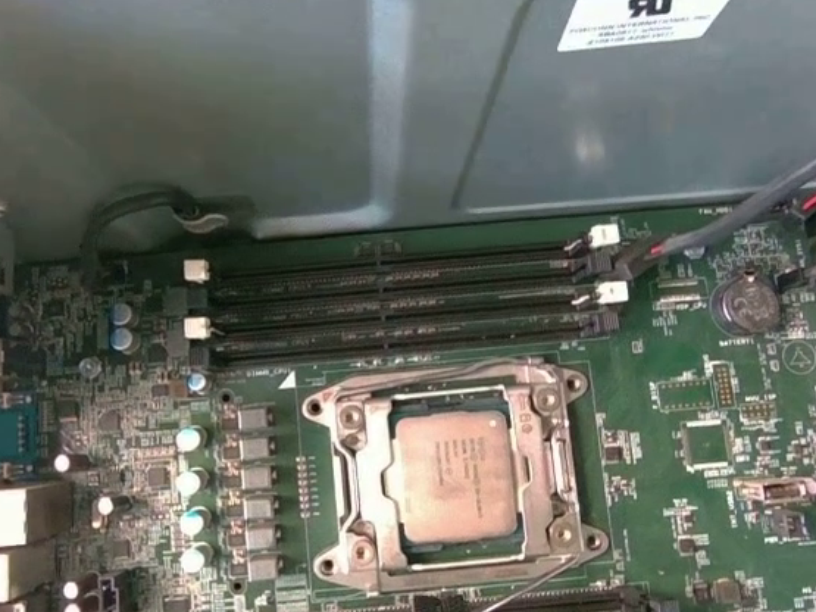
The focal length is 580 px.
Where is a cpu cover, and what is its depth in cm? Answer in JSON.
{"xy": [546, 434], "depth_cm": 20.4}
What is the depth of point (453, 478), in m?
0.198
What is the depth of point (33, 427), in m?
0.209
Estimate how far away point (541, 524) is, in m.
0.197
